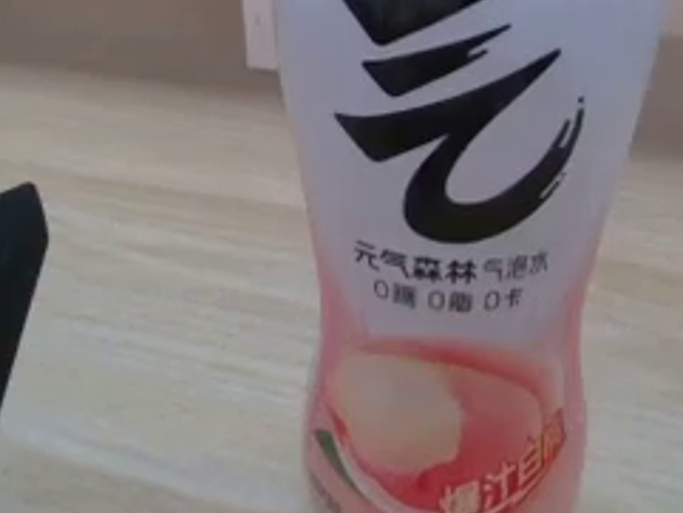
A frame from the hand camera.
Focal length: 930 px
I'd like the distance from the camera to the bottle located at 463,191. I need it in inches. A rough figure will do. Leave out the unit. 6
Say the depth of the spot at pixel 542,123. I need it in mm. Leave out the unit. 141
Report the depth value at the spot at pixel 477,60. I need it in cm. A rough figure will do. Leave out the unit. 13
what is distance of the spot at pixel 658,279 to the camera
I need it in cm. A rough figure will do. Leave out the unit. 33
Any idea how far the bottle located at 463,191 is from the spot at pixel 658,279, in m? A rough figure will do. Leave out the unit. 0.20
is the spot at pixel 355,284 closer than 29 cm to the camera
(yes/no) yes
